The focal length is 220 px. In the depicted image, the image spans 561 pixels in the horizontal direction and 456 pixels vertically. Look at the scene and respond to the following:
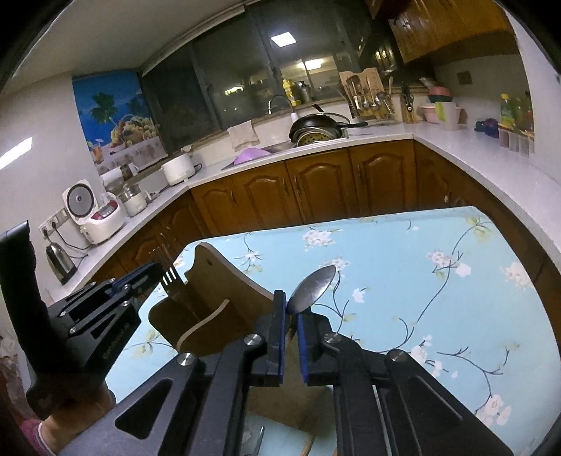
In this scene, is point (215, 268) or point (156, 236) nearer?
point (215, 268)

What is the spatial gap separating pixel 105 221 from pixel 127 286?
3.860ft

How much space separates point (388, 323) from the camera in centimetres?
23.8

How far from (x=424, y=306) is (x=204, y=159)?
201.9cm

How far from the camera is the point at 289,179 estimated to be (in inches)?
46.73

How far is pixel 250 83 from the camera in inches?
57.93

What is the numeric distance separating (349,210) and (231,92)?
4.799 ft

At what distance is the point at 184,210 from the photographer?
1.331 m

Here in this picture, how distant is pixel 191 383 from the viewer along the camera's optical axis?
0.179 feet

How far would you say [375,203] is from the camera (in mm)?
1146

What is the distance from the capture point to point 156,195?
1459 mm

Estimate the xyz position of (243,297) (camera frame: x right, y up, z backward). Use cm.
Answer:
(-3.1, -4.2, -15.4)

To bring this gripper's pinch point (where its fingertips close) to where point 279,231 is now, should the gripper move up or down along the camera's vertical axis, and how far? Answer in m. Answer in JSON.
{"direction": "up", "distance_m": 0.059}

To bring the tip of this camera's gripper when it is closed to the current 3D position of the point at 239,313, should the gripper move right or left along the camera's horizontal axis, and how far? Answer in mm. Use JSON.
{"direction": "left", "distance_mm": 39}

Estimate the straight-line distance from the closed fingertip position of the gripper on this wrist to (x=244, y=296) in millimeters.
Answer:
38

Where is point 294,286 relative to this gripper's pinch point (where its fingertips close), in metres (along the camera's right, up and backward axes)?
(0.015, -0.037, -0.221)

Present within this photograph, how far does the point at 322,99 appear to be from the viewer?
1.417 metres

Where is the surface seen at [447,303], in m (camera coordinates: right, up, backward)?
(0.218, -0.083, -0.220)

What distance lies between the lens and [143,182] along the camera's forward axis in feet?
4.920

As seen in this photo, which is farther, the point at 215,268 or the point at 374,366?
the point at 215,268

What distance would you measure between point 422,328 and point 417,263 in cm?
12.0

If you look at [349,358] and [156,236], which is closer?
[349,358]

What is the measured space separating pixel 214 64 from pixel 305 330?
7.255 ft

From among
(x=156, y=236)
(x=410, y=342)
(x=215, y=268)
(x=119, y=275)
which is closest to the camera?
(x=215, y=268)

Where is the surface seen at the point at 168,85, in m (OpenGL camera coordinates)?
(-1.204, 1.603, -1.551)

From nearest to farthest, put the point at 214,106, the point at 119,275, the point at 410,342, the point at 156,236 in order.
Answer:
the point at 410,342, the point at 119,275, the point at 156,236, the point at 214,106

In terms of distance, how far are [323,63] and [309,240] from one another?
163.3 centimetres
